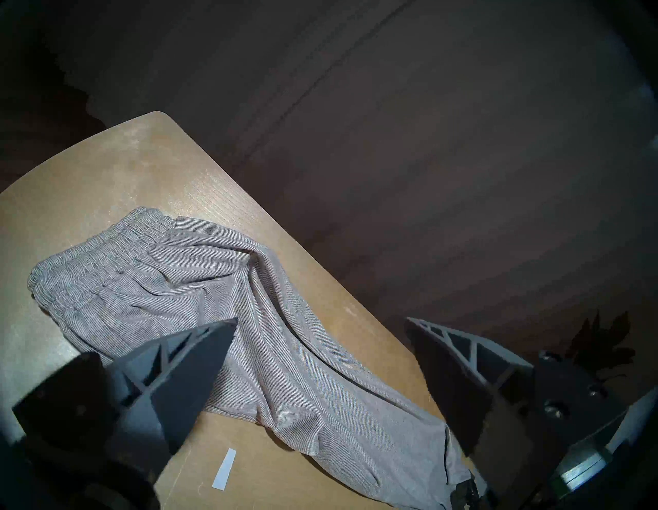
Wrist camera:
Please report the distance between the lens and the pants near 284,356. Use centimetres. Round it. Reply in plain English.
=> The depth of the pants near 284,356 is 32 cm.
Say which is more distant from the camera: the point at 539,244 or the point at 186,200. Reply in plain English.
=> Between the point at 539,244 and the point at 186,200, the object deeper in the scene is the point at 539,244.
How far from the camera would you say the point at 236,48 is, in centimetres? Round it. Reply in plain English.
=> The image puts the point at 236,48 at a depth of 69 cm.
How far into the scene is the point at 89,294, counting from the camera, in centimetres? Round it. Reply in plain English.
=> The z-distance from the camera to the point at 89,294 is 17 cm.
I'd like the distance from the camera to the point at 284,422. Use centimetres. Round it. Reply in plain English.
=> In this image, the depth of the point at 284,422 is roughly 26 cm.
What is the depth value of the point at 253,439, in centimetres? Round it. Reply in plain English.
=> The camera is separated from the point at 253,439 by 26 cm.
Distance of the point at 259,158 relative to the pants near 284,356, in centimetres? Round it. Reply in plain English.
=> The estimated distance from the point at 259,158 to the pants near 284,356 is 80 cm.
